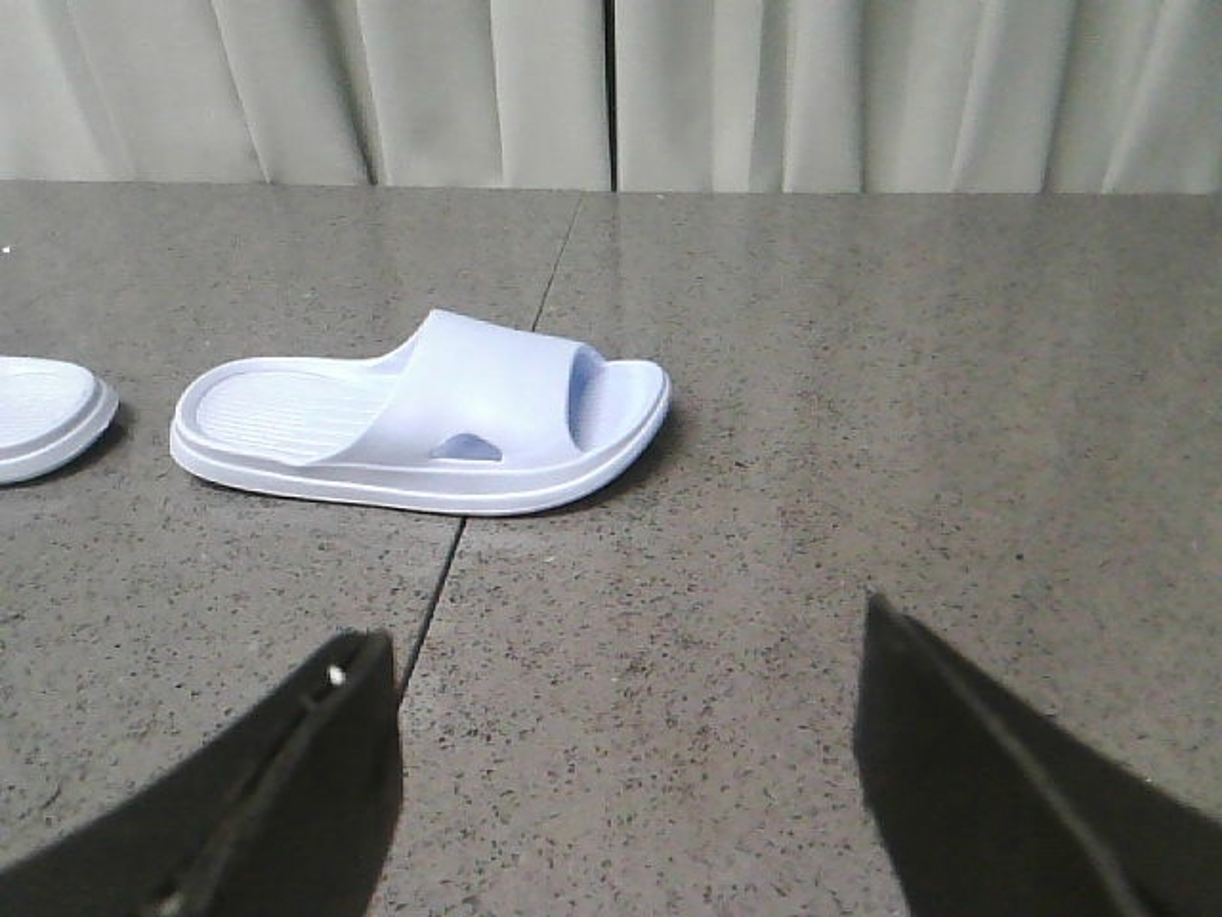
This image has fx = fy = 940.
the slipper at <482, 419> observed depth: 41.6 cm
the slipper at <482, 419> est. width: 9.4 cm
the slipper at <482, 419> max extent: 22.9 cm
